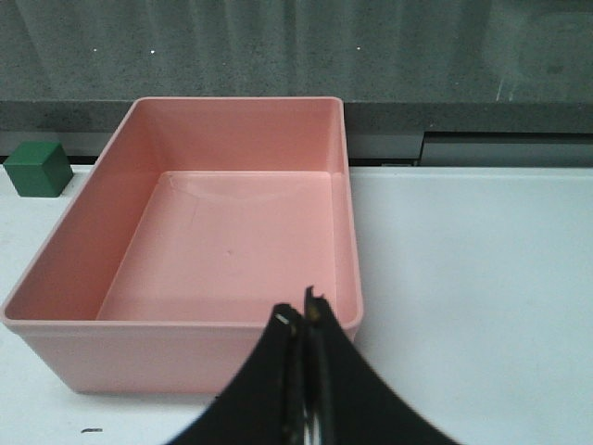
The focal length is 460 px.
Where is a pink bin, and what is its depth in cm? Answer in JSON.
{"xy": [186, 324], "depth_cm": 29.2}
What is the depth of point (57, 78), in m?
0.59
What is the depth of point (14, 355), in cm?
39.4
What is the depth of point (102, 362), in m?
0.33
